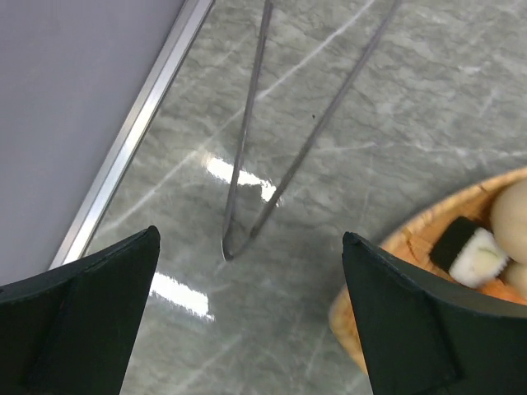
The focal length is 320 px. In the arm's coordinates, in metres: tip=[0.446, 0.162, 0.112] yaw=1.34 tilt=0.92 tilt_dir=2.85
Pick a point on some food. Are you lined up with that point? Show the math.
Food: pixel (465, 251)
Where the gripper would land if lowered straight down: (245, 227)
Gap right in the image ~ 0.148 m
Gap up in the image ~ -0.013 m
Image right, in the arm's axes = (cos(yaw), sin(yaw)) = (cos(1.34), sin(1.34)) = (0.229, 0.973)
Image up, in the arm's axes = (-sin(yaw), cos(yaw)) = (-0.973, 0.229)
Move = gap right * image right + gap up * image up = 0.148 * (0.229, 0.973) + (-0.013) * (-0.973, 0.229) = (0.047, 0.141) m
Target = tip + move = (0.446, 0.162) + (0.047, 0.141) = (0.493, 0.303) m
Distance to move = sqrt(0.047**2 + 0.141**2) = 0.149 m
Lined up (within 0.02 m)? 0.149 >= 0.02, so no
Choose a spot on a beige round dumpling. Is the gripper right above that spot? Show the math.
Beige round dumpling: pixel (509, 209)
Where the gripper would land if lowered straight down: (245, 227)
Gap right in the image ~ 0.165 m
Gap up in the image ~ 0.015 m
Image right, in the arm's axes = (cos(yaw), sin(yaw)) = (cos(1.34), sin(1.34)) = (0.229, 0.973)
Image up, in the arm's axes = (-sin(yaw), cos(yaw)) = (-0.973, 0.229)
Move = gap right * image right + gap up * image up = 0.165 * (0.229, 0.973) + 0.015 * (-0.973, 0.229) = (0.023, 0.164) m
Target = tip + move = (0.446, 0.162) + (0.023, 0.164) = (0.469, 0.326) m
Distance to move = sqrt(0.023**2 + 0.164**2) = 0.166 m
Lined up (within 0.02 m)? 0.166 >= 0.02, so no
